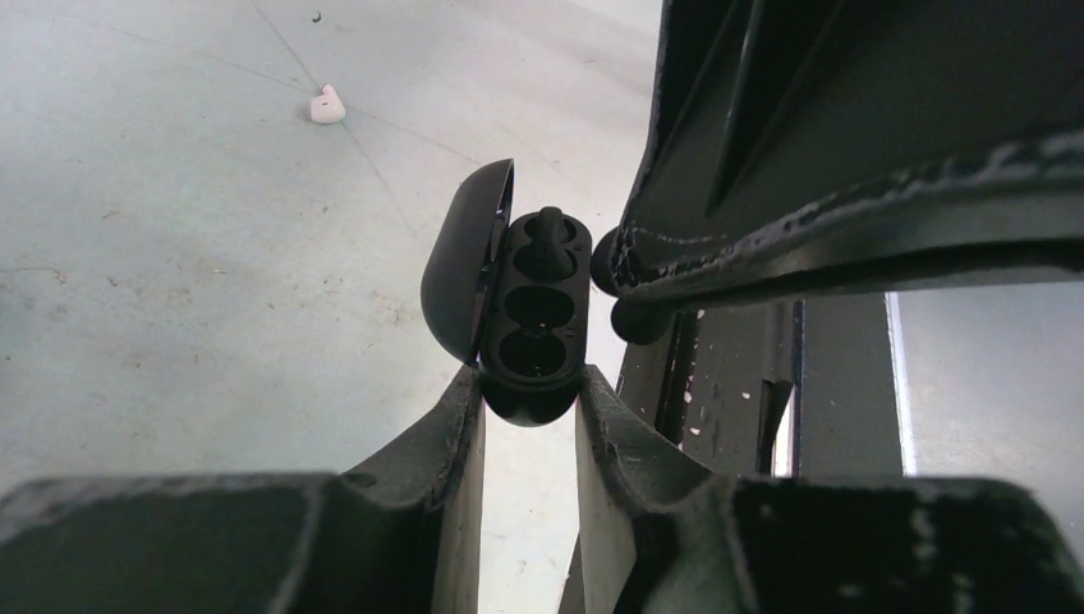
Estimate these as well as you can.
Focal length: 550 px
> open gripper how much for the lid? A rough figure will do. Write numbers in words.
thirteen millimetres
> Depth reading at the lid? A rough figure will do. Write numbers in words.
one hundred eighteen millimetres
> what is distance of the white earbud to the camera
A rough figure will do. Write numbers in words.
two hundred ninety-eight millimetres
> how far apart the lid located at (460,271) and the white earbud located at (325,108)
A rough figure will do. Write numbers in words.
two hundred thirty millimetres
